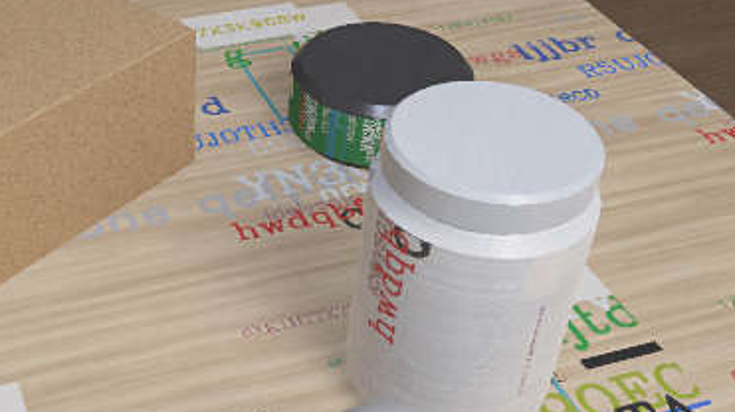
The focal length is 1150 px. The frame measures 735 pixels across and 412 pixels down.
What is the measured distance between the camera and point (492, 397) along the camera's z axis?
39.3cm

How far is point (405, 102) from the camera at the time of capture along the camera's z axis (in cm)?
38.3

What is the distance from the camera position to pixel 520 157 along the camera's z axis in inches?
14.31

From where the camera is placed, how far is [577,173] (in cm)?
35.9

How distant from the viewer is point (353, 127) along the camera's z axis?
1.714 ft

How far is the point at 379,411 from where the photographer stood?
1.132ft
